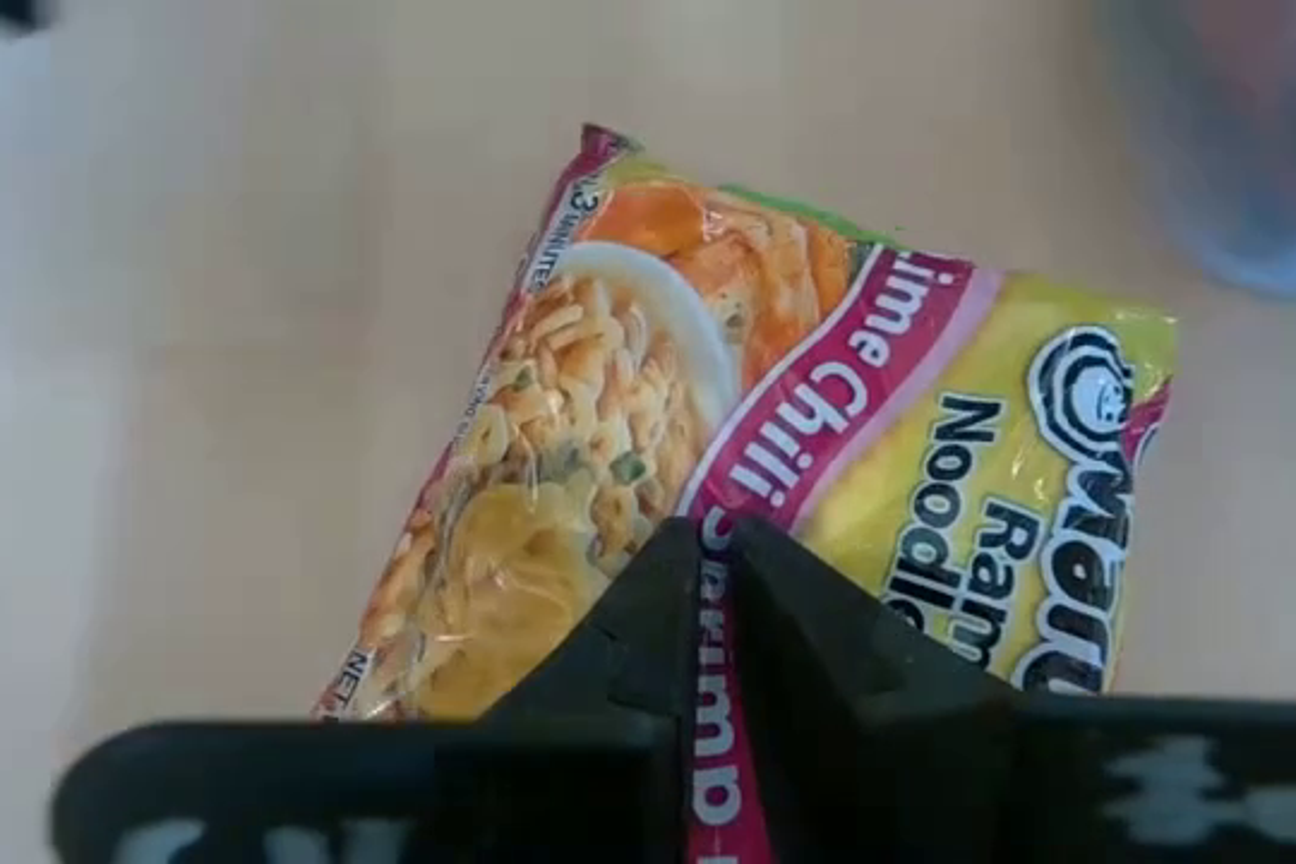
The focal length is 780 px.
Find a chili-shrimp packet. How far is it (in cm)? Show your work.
Position in the image: (762, 363)
Endpoints: (469, 411), (1112, 657)
Span in pixels = √((1112 − 469)² + (657 − 411)²) = 688 px
Physical span ≈ 9.1 cm
Distance = focal length × physical span / span in pixels = 780 × 9.1 / 688 = 10.3 cm
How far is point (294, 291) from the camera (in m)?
0.149
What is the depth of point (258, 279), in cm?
15.0
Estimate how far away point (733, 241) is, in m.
0.113
